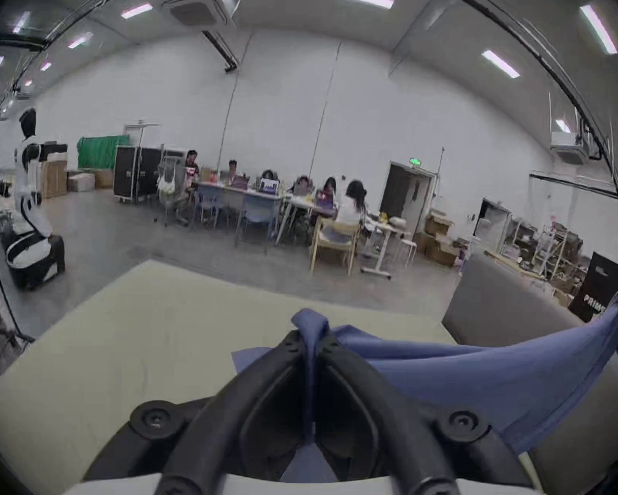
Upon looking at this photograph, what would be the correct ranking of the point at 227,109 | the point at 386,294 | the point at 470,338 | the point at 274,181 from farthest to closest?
the point at 227,109 → the point at 274,181 → the point at 386,294 → the point at 470,338

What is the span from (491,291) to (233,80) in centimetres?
691.8

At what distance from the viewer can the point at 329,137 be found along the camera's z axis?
521.7cm

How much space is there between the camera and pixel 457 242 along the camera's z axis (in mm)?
4873

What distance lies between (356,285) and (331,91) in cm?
509.3

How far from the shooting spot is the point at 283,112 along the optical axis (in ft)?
16.383

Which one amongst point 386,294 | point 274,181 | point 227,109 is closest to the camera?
point 386,294

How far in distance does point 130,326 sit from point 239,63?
671.7 centimetres

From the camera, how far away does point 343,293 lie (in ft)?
8.107

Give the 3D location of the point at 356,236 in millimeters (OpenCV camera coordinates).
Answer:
(636, -144, 2856)

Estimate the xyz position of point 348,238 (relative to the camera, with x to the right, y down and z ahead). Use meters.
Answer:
(0.516, -0.112, 2.828)

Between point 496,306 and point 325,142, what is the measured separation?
5.444 metres

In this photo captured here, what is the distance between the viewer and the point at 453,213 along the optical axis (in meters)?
5.863

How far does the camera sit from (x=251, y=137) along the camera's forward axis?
5.209 m

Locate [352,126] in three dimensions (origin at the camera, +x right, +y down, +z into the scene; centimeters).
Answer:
(116.3, -322.2, 511.4)

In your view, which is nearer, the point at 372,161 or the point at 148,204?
the point at 148,204

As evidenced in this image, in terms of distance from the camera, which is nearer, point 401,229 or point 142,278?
point 142,278

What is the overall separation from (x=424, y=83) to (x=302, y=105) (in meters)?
3.772

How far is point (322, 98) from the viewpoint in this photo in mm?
4865

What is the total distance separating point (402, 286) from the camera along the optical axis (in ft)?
9.744

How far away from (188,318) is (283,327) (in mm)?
439

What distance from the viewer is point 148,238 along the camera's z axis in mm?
2555
